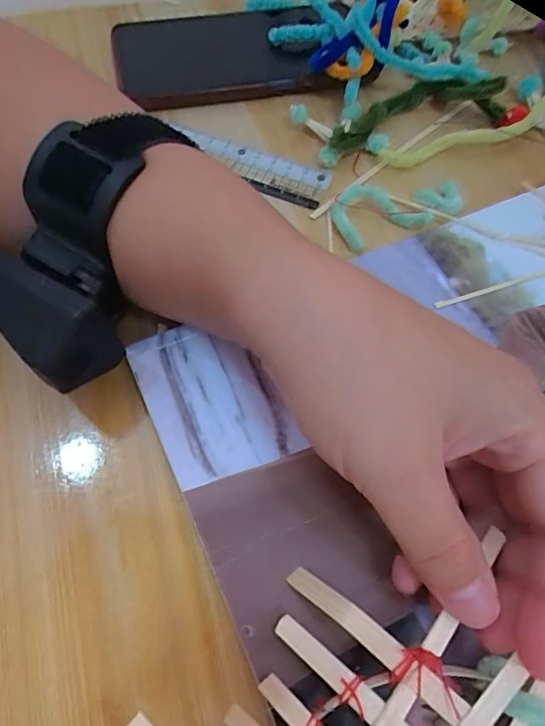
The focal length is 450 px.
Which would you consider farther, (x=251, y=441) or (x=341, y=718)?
(x=251, y=441)

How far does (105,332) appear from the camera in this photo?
0.17 metres

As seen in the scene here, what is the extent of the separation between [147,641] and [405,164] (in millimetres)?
270

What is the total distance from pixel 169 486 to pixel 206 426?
2.7 centimetres

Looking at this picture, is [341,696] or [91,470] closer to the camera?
[341,696]

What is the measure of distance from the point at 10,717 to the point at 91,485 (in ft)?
0.24

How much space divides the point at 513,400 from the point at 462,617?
2.61 inches

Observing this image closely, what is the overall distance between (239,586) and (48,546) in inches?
2.86

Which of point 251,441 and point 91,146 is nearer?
point 91,146

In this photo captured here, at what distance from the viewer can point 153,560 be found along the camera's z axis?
168 mm

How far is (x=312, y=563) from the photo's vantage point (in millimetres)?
167

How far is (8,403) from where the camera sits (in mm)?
190

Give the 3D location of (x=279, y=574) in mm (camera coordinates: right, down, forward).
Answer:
(3, 77, 165)

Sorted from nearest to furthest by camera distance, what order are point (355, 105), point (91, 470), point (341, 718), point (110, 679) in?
point (341, 718) < point (110, 679) < point (91, 470) < point (355, 105)

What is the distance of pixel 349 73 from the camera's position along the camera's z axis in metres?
0.27

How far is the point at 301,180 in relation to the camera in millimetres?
259

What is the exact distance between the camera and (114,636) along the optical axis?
0.16 meters

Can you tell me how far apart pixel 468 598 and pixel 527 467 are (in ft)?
0.14

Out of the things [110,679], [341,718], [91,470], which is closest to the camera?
[341,718]

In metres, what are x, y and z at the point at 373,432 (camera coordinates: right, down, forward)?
(0.027, 0.019, 0.124)

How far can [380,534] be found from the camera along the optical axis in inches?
6.70

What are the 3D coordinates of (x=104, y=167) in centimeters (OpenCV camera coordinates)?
(-5.7, -6.7, 15.4)

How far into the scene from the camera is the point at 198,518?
0.562ft
